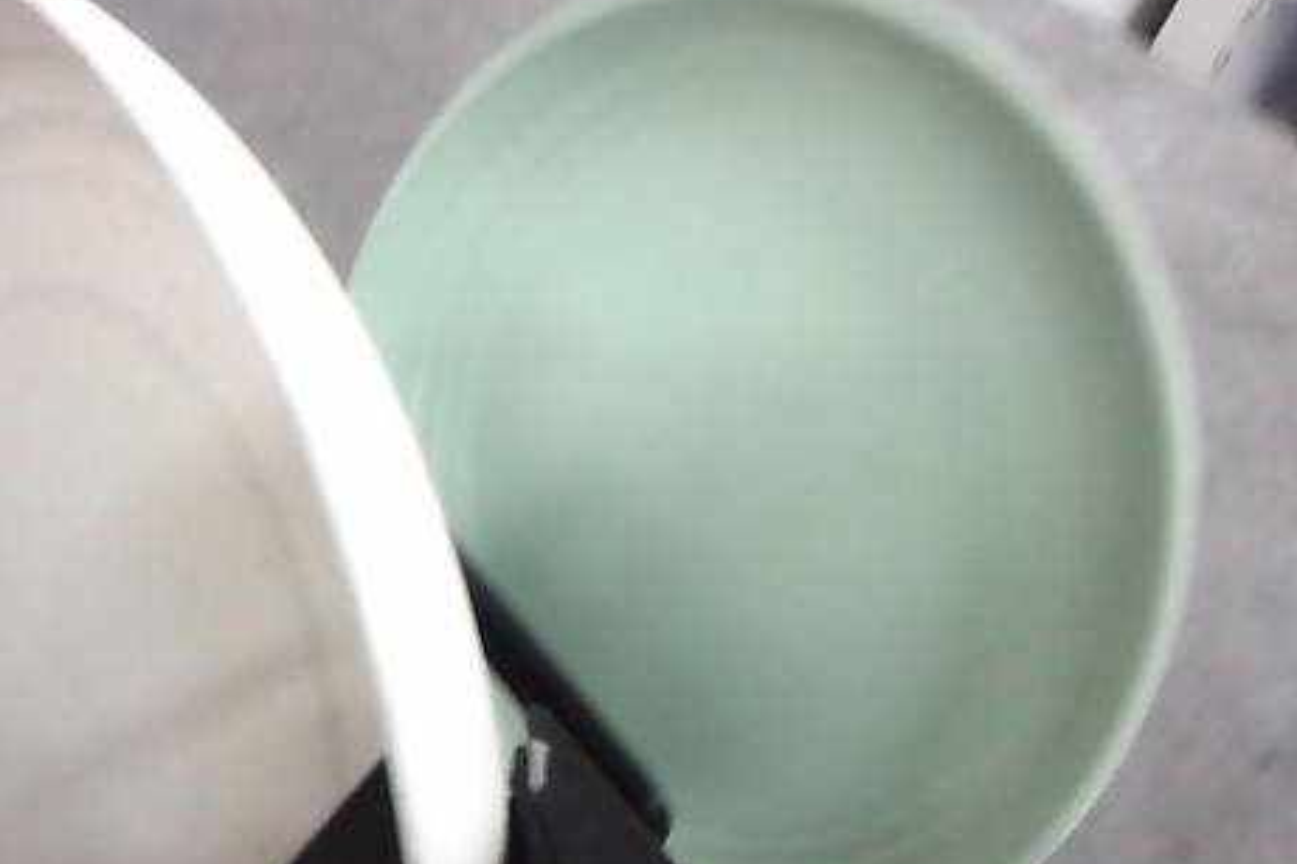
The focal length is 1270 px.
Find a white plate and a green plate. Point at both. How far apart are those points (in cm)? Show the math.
White plate: pixel (66, 589), depth ≈ 18.4 cm
Green plate: pixel (772, 322), depth ≈ 28.4 cm
Difference in the image plane ≈ 13.3 cm
Depth difference = 28.4 − 18.4 = 10.0 cm
Total distance = √(difference in the image plane² + depth difference²) = √(13.3² + 10.0²) = 16.6 cm
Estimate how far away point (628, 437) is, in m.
0.31
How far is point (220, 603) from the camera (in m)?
0.16
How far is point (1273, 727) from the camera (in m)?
0.39
